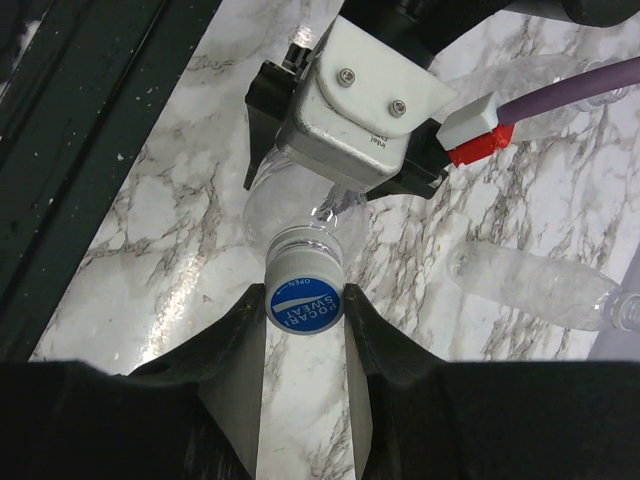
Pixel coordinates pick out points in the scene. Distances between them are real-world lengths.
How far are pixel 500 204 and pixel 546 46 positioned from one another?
0.209 m

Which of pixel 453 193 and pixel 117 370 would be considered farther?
pixel 453 193

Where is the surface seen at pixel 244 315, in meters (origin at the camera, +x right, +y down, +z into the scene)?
(-0.022, 0.021, 0.111)

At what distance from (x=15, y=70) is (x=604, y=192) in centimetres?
71.7

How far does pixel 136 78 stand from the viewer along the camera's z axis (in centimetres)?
32.5

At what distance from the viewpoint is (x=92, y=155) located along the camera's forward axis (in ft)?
1.054

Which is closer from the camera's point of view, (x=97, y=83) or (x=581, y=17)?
(x=581, y=17)

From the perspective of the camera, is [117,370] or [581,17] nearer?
[581,17]

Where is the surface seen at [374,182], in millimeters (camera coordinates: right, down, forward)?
(19, -21, 141)

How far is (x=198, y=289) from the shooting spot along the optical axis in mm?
367

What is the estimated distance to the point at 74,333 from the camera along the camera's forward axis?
1.084 feet

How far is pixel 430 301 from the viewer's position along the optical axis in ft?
1.573

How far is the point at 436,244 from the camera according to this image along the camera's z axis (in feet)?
1.544

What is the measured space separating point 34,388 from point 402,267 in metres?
0.439

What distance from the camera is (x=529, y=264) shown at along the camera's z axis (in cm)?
37.8

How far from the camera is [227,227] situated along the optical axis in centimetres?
36.9

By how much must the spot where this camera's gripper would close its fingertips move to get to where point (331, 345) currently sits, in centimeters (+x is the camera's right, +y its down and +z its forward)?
(1.6, 9.4, 28.4)

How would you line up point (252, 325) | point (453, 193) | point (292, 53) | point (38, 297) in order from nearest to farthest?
point (252, 325)
point (292, 53)
point (38, 297)
point (453, 193)

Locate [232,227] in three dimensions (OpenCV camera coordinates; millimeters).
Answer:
(-85, -14, 371)

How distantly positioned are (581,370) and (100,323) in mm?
377

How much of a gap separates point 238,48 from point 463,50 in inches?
10.21

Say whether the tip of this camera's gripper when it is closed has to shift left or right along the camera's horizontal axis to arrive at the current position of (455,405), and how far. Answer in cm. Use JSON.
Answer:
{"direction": "right", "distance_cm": 1.7}

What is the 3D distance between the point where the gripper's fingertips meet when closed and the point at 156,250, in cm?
24.4

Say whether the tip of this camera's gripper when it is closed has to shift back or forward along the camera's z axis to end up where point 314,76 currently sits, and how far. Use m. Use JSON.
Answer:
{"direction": "back", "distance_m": 0.023}

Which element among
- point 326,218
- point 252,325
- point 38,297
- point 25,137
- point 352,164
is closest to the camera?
point 252,325

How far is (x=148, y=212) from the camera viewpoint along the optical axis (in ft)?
1.116

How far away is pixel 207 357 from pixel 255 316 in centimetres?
3.2
